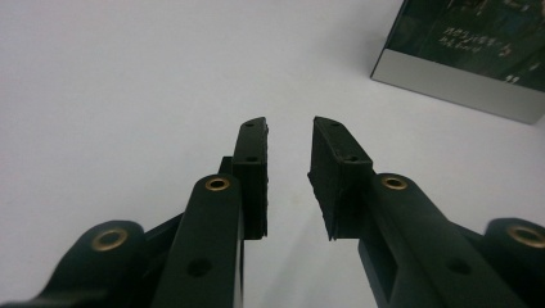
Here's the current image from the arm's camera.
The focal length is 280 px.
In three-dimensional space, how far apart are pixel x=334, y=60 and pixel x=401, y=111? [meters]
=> 0.083
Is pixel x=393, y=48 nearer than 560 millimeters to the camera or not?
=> Yes
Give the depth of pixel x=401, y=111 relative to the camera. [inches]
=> 9.7
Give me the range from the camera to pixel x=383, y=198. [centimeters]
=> 7.2
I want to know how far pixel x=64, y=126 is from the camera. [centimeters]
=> 17.8
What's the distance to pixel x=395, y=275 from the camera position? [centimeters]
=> 6.7
